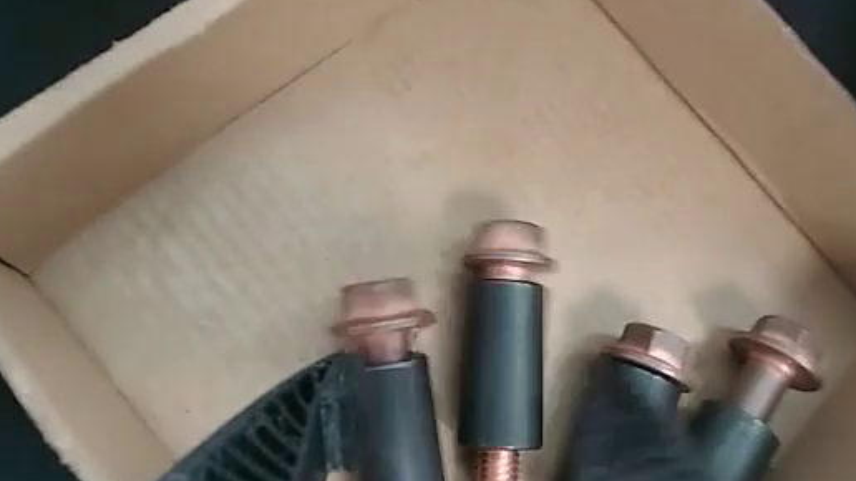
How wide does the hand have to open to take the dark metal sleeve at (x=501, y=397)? 0.017 metres
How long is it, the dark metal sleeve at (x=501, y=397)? 0.035 metres
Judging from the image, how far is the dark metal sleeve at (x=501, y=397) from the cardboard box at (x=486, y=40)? 0.093 metres
